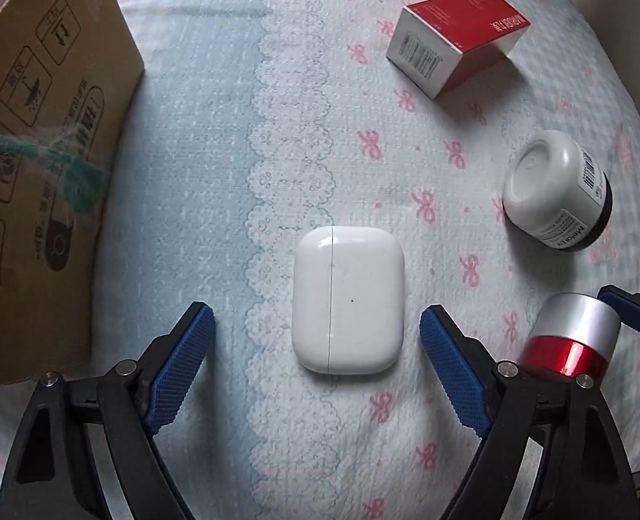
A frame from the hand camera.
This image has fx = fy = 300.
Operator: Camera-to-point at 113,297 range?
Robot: about 114 mm
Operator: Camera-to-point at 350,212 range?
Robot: about 131 mm
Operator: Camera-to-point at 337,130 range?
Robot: about 135 mm
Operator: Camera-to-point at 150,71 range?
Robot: about 127 mm
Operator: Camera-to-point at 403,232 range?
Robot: about 132 mm
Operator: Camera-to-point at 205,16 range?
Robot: about 133 mm
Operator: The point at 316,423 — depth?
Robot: about 116 mm
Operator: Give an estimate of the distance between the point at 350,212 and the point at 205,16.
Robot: about 156 mm
